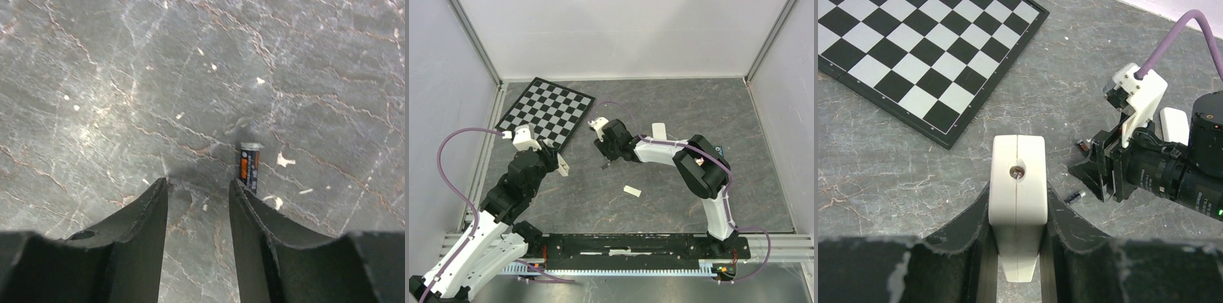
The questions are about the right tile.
Tell me how far it is between the battery at (1075,197) and the white remote control at (1017,179). Measure in cm. No need to be exact. Say it as you would aloud.
thirty-two centimetres
Can you tell how far the battery at (1075,197) is from the camera, in cm? No need to be exact. Say it as you would aloud.
forty centimetres
which is deeper the spot at pixel (976,290) or the white remote control at (1017,179)
the white remote control at (1017,179)
Please report the distance between the lens and the spot at pixel (1026,87). Measure in cm. No need to be exact. Say it as you would aloud.
forty-four centimetres
